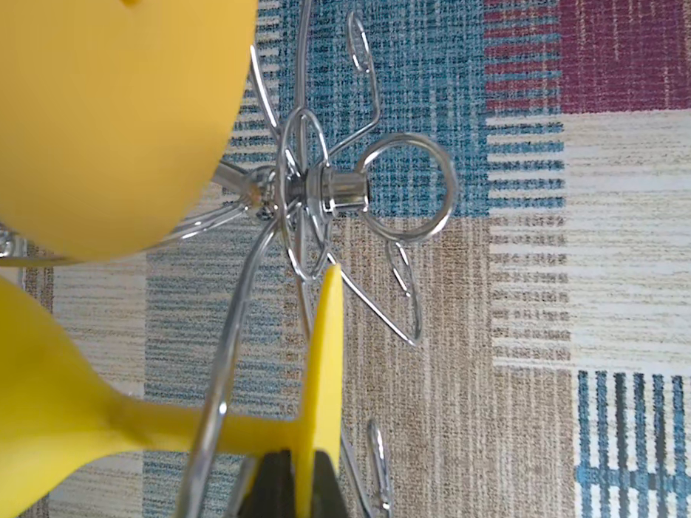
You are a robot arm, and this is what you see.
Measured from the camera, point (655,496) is 45cm away.
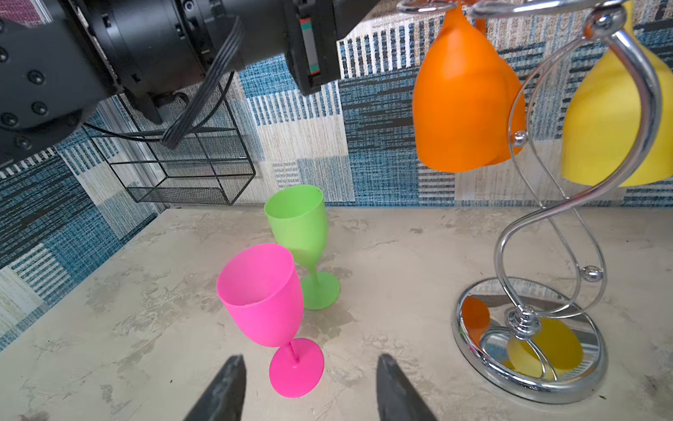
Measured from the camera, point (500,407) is 31cm away.
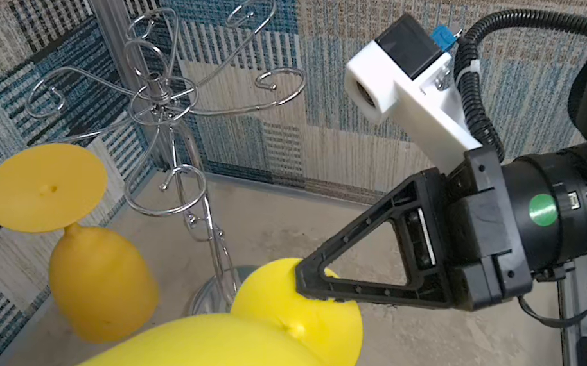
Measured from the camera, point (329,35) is 63cm away.
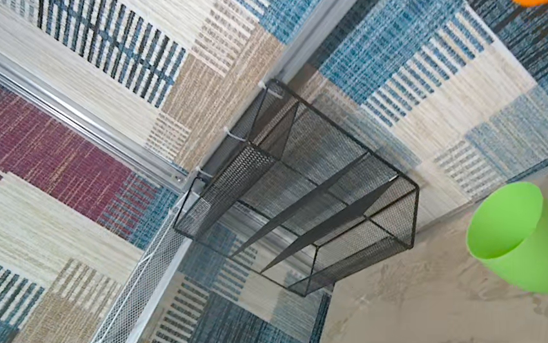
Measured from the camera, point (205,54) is 73cm away.
